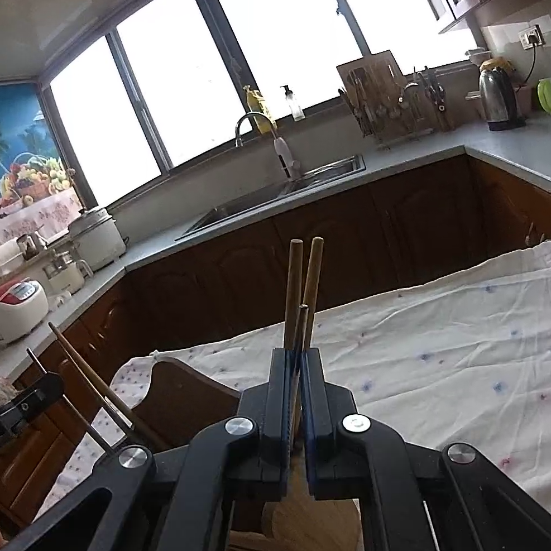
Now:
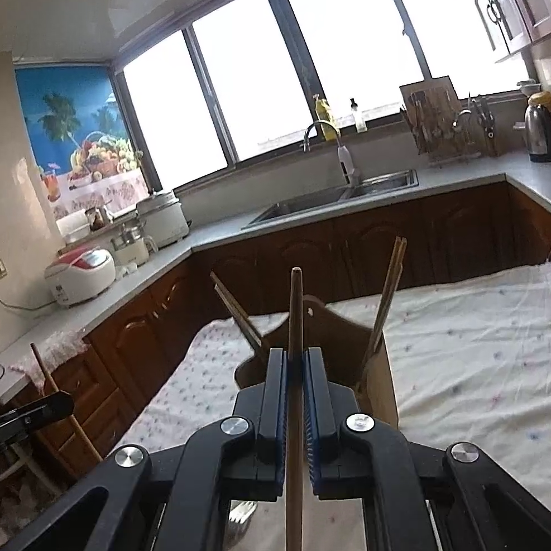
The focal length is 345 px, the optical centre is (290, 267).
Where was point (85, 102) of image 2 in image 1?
[12, 123]
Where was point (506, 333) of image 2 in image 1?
[506, 349]
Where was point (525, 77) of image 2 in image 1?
[473, 45]
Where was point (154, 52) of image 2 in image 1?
[79, 61]
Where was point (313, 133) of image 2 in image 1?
[247, 127]
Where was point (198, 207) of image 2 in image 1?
[133, 222]
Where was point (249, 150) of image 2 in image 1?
[182, 155]
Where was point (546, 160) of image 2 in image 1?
[508, 127]
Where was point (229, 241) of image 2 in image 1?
[164, 255]
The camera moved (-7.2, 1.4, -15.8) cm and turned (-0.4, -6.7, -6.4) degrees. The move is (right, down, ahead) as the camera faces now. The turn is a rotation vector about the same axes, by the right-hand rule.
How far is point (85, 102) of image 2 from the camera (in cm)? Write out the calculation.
Same point in image 1: (12, 123)
Lens distortion: too large to triangulate
Depth by eye ≈ 184.3 cm
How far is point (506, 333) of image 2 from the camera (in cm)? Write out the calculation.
Same point in image 1: (506, 349)
Lens distortion: too large to triangulate
Depth by eye ≈ 43.1 cm
